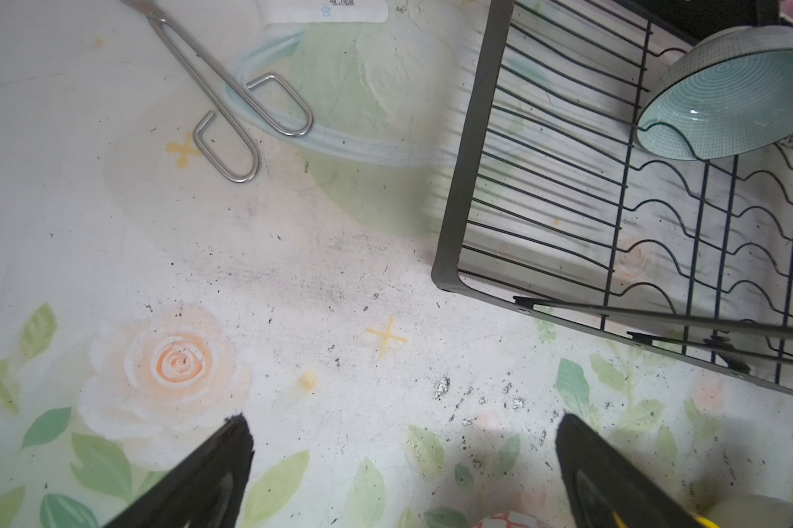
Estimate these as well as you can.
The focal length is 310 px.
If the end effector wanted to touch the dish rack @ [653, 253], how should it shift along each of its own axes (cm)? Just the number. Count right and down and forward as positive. (24.2, 4.4, 20.7)
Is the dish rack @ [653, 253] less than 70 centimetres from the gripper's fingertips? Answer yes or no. Yes.
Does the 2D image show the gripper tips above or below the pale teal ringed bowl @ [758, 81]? Below.
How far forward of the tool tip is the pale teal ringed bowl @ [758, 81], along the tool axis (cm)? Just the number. 21.0
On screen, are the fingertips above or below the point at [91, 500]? Above.
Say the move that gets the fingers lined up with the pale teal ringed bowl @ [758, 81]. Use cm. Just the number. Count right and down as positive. (27.7, -9.3)
